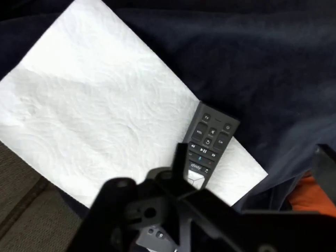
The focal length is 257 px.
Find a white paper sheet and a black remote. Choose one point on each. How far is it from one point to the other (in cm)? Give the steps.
White paper sheet: at (116, 105), depth ~ 28.1 cm
Black remote: at (211, 139), depth ~ 29.3 cm
Offset across the image ~ 11.1 cm
Depth offset = 29.3 - 28.1 = 1.2 cm
Distance = sqrt(offset across the image**2 + depth offset**2) = sqrt(11.1**2 + 1.2**2) = 11.2 cm
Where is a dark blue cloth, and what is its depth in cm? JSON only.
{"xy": [273, 69], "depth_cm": 30.9}
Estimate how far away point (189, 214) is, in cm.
9.2
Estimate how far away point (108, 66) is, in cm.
27.5
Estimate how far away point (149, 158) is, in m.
0.295
